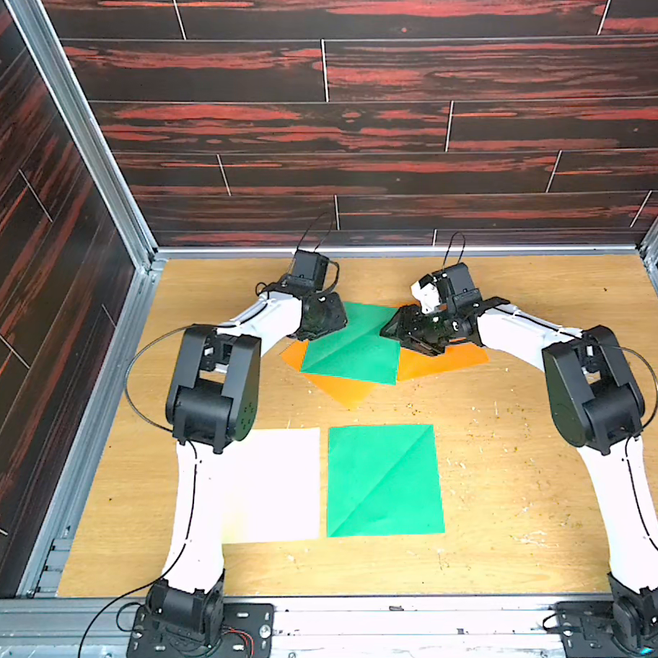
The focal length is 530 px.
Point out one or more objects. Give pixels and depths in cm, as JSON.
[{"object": "aluminium front frame rail", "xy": [24, 642], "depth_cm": 74.2}, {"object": "aluminium left base rail", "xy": [43, 577], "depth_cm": 82.3}]
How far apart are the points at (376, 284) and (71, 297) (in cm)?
59.9
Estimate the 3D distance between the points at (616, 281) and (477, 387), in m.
0.44
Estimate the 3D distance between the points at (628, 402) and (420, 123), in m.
0.61
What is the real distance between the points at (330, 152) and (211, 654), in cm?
85.5
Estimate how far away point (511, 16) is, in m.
0.85
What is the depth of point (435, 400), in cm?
99.6
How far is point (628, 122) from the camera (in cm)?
99.2
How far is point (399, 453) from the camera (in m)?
0.93
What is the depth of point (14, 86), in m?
0.83
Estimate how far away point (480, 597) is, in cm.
80.0
